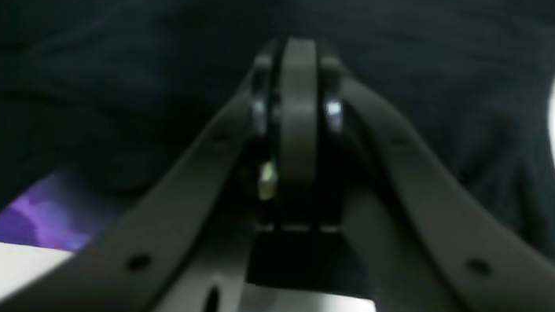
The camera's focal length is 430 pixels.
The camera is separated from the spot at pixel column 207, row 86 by 177 millimetres.
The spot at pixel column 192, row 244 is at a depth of 64 millimetres.
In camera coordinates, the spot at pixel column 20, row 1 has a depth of 179 millimetres.
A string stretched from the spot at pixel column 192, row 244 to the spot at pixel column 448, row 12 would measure 149 millimetres.
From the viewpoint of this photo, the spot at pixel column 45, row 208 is 184 millimetres away.
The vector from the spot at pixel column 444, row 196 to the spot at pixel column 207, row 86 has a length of 126 millimetres.
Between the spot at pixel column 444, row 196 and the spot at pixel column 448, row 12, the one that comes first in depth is the spot at pixel column 444, row 196.
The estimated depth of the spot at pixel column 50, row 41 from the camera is 178 millimetres.
